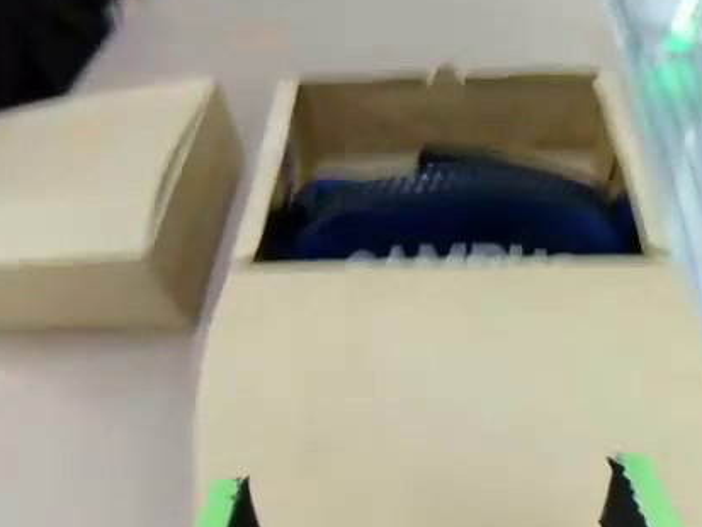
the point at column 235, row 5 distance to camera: 28.3in
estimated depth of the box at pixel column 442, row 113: 18.0in
